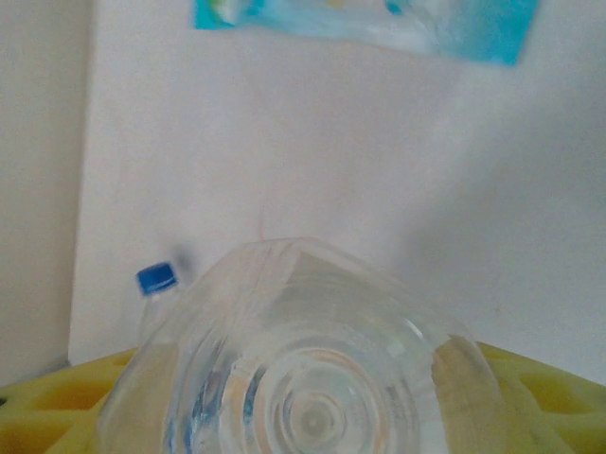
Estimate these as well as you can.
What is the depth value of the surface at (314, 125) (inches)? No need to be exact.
Depth: 8 inches.
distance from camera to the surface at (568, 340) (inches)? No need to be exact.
I'd say 6 inches.
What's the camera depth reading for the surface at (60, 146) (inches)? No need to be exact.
Roughly 16 inches.
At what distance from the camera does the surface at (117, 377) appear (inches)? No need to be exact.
About 3 inches from the camera.
